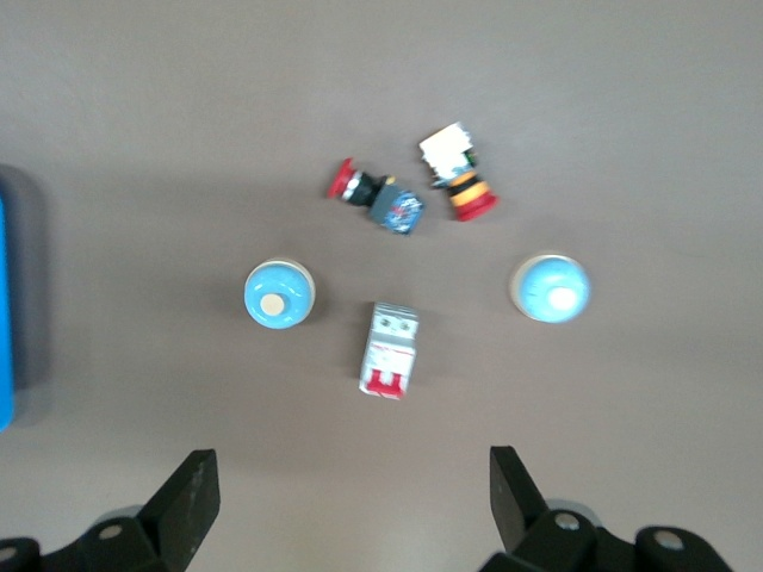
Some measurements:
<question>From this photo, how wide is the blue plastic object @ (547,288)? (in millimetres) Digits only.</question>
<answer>66</answer>
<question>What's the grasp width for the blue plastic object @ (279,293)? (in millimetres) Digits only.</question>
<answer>59</answer>
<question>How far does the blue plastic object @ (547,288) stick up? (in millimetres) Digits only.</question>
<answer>39</answer>
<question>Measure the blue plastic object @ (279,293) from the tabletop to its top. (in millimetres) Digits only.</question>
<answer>43</answer>
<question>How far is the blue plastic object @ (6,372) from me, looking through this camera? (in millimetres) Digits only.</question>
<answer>424</answer>
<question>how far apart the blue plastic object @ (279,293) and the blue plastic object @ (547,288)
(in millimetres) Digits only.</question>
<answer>231</answer>
